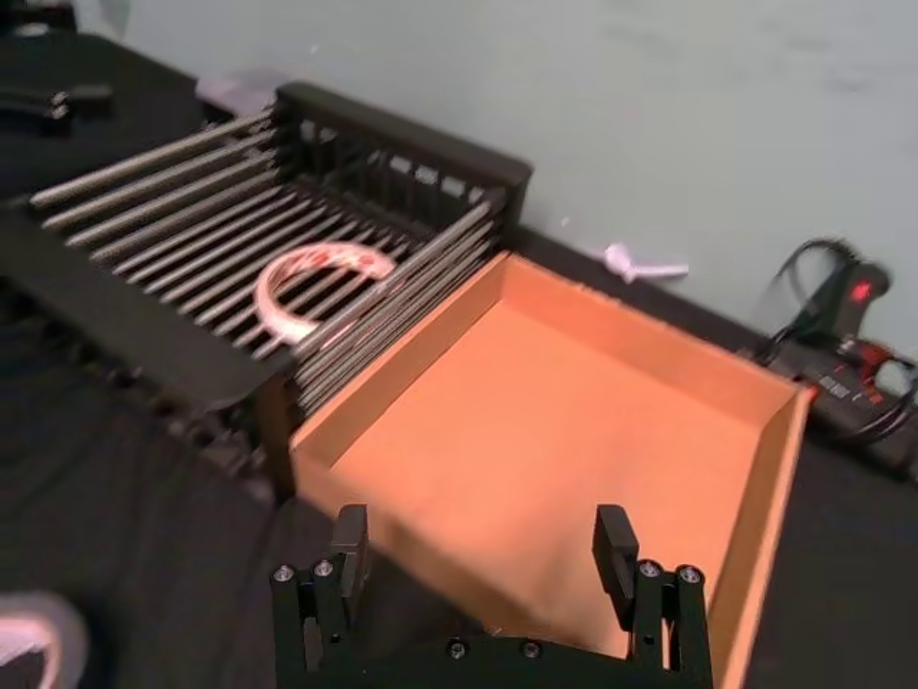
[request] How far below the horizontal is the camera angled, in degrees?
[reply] 42 degrees
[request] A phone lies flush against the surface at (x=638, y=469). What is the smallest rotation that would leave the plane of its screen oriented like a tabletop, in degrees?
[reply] 0 degrees
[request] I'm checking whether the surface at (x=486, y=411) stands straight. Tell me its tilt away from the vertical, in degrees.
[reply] 90 degrees
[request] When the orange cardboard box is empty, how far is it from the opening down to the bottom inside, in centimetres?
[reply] 3.8 cm
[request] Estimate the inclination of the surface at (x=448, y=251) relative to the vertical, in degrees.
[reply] 2 degrees
